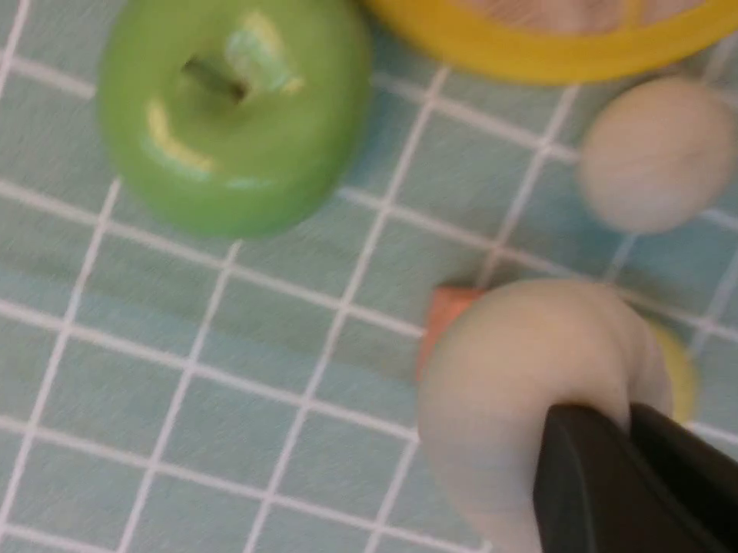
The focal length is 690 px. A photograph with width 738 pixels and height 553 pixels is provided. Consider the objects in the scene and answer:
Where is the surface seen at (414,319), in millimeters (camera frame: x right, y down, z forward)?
(18, 17, 273)

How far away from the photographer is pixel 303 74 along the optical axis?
18.2 cm

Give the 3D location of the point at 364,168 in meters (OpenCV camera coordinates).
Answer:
(-0.002, -0.040, 0.258)

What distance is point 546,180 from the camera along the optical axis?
269 millimetres

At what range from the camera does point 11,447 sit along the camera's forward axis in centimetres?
25.8

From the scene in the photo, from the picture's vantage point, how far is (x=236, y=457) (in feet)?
0.896

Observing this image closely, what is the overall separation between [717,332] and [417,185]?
0.459ft

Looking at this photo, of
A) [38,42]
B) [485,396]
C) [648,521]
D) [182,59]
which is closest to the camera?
[648,521]

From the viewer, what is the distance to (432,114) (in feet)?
0.844

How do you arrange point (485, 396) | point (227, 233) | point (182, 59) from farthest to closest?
1. point (227, 233)
2. point (182, 59)
3. point (485, 396)

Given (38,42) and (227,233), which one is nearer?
(227,233)

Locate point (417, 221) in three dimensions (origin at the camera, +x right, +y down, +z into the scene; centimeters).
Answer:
(1.8, -2.1, 26.5)

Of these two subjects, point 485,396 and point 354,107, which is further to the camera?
point 354,107

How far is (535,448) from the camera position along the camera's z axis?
0.110 metres

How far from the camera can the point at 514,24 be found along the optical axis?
0.767ft

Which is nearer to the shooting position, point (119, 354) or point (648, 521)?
point (648, 521)

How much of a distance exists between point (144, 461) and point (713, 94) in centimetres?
24.9

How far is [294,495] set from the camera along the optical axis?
0.280 m

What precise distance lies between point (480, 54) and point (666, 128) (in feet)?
0.228

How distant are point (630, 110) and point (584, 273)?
0.209 feet

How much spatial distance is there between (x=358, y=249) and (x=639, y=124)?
108 millimetres

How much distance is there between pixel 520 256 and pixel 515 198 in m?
0.023

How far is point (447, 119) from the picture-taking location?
0.847 ft
